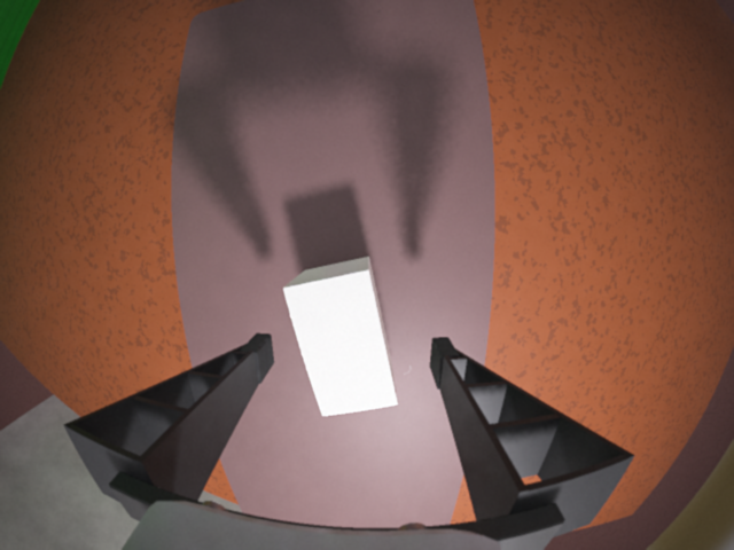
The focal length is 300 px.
[request] depth from camera for the block at x=342, y=336
Reply in plain English.
[reply] Looks like 13.7 cm.
[request] Along the gripper's pointing direction, would the point at x=414, y=328 lie beyond a 4 cm advance? True or false?
[reply] true
[request] What distance is the point at x=684, y=225 from the robot's fingertips? Reply in plain English.
[reply] About 32.0 cm straight-line.
[request] From where the fingers are now, what move reaches the point at x=444, y=57? Give all three directions. Reply in plain English.
[reply] Move 5.6 cm right, 16.7 cm up and 5.7 cm forward.
[request] Give the two-axis move, ignoring depth, that centers the gripper on the block at x=342, y=336. Reply in plain English.
[reply] It needs 0.4 cm left and 0.6 cm up.
[request] Is the pointing axis of your fingers within 2.5 cm of the point at x=414, y=328? True or false?
[reply] false
